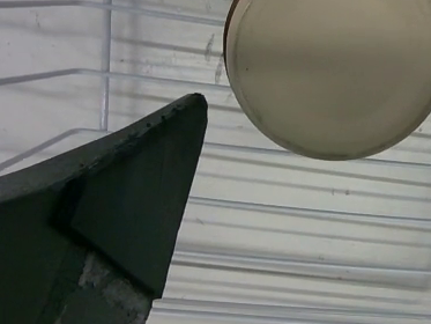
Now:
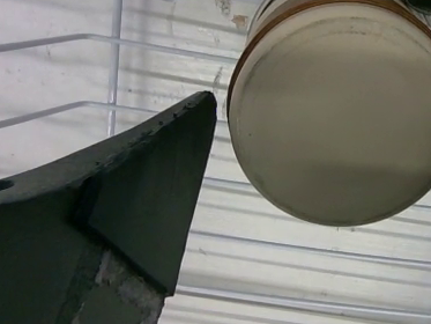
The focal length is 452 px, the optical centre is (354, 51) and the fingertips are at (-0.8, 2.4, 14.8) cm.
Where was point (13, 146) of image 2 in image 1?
[4, 120]
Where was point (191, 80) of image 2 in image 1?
[183, 48]
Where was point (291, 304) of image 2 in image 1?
[290, 270]
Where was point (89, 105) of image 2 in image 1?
[82, 73]
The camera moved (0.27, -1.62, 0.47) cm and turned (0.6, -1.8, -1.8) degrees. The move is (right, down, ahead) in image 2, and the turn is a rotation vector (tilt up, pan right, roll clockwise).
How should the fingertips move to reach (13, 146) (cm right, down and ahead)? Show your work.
Same point in image 1: (4, 120)
Lens distortion: small
Corrected for the turn = (4, 120) rotated by (-0.6, 1.8, 1.8) degrees = (24, 113)
Parallax in y = 113 - 146 = -33 px
Pixels from centre = 113 - 51 = 62 px
Depth = (focal length * move down - pixels from centre * move ahead) / parallax = (452 * (-1.62) - 62 * 0.47) / (-33) = (-732.24 - 29.14) / (-33) = -761.38 / (-33) = 23.1 cm
Right of the camera ≈ -17.7 cm
Down from the camera ≈ 4.9 cm
Offset = (right, down, depth) - fingertips = (-17.7, 4.9, 23.1) - (-0.8, 2.4, 14.8) = (-16.9, 2.5, 8.3) cm
Between the fingers? no
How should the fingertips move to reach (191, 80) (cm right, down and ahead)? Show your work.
Same point in image 1: (183, 48)
Lens distortion: small
Corrected for the turn = (183, 48) rotated by (-0.6, 1.8, 1.8) degrees = (199, 48)
Parallax in y = 48 - 80 = -32 px
Pixels from centre = 48 - 51 = -3 px
Depth = (focal length * move down - pixels from centre * move ahead) / parallax = (452 * (-1.62) - (-3) * 0.47) / (-32) = (-732.24 - (-1.41)) / (-32) = -730.83 / (-32) = 22.8 cm
Right of the camera = (x - centre x) * depth / focal length = (191 - 354) * 22.8 / 452 = -8.2 cm
Down from the camera = (y - centre y) * depth / focal length = (80 - 51) * 22.8 / 452 = 1.5 cm
Offset = (right, down, depth) - fingertips = (-8.2, 1.5, 22.8) - (-0.8, 2.4, 14.8) = (-7.4, -0.9, 8.0) cm
Between the fingers? no
